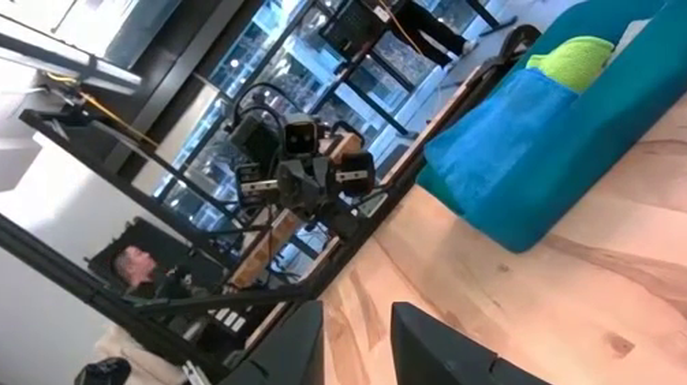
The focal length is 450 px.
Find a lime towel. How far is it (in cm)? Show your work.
Location: (571, 66)
Endpoints: (557, 81), (580, 35)
Size in the image = √((580 - 557)² + (81 - 35)²) = 51 px
Actual size ≈ 4.5 cm
Distance = focal length · actual size / size in the image = 450 · 4.5 / 51 = 39.7 cm
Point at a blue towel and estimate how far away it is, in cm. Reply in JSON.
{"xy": [474, 152], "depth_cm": 45.1}
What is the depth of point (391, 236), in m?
0.680
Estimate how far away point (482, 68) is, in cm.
77.5
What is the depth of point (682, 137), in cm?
32.3
